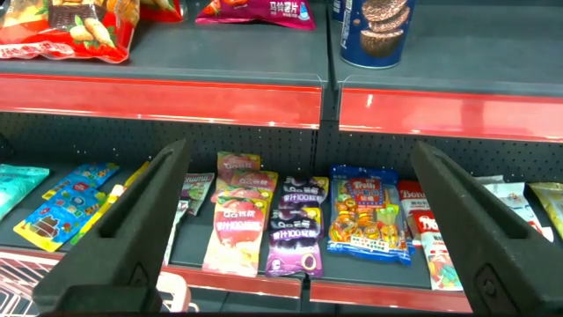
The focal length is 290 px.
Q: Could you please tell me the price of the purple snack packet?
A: Can't tell from the photo.
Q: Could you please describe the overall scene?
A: The photo shows dark store-style shelves with red front edges, stocked with colourful snack packets. A dark blue container and more packets sit on the upper shelf. Two dark gripper fingers reach in from the lower part of the view.
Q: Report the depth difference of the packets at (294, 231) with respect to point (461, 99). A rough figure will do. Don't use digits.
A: three hundred sixty-three millimetres
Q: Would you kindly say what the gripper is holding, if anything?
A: The gripper doesn't appear to be holding anything.
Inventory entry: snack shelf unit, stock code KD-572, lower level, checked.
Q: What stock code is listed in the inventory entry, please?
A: KD-572
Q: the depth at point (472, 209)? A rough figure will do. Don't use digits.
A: ninety millimetres
